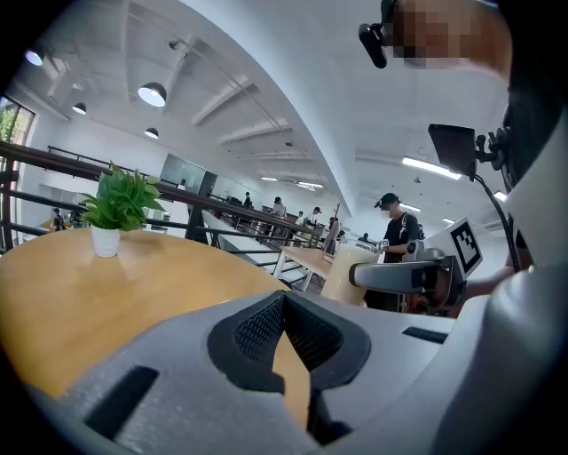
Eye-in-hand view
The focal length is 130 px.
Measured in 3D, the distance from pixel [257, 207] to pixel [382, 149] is 5.1 m.
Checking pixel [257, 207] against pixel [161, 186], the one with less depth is pixel [161, 186].
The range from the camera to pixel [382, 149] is 2.7 m.
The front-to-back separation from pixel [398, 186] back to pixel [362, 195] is 1.7 m.
